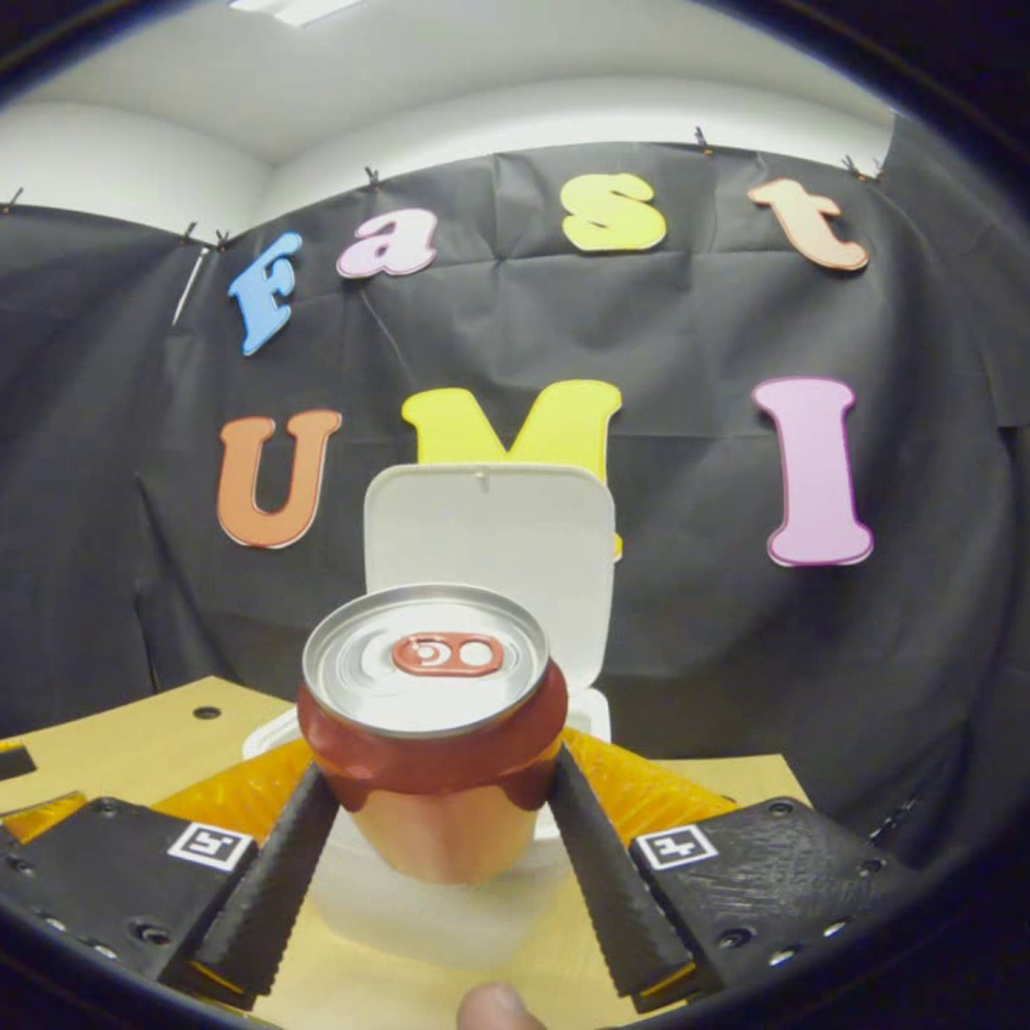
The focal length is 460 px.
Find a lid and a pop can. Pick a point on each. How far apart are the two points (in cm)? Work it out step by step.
Lid: pixel (504, 524), depth ≈ 33.8 cm
Pop can: pixel (434, 698), depth ≈ 9.1 cm
Offset across the image ≈ 6.4 cm
Depth offset = 33.8 - 9.1 = 24.7 cm
Straight-line distance = √(offset across the image² + depth offset²) = √(6.4² + 24.7²) = 25.5 cm
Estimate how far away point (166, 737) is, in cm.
62.0
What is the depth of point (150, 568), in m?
0.98
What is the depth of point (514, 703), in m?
0.09
